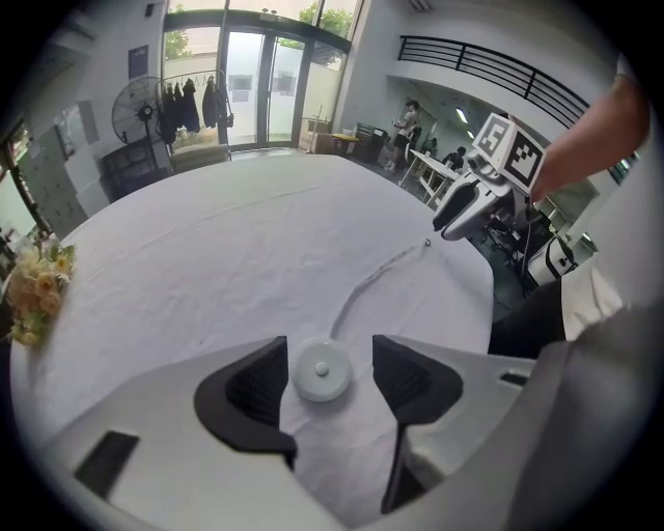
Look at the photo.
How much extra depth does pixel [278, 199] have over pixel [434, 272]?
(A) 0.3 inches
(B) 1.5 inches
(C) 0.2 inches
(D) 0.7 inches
B
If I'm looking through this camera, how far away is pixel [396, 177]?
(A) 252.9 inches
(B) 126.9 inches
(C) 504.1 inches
B
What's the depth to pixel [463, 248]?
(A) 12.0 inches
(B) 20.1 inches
A
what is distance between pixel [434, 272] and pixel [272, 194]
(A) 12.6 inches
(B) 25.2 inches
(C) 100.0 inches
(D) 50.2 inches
A
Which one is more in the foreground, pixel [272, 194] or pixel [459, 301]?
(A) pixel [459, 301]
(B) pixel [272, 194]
A
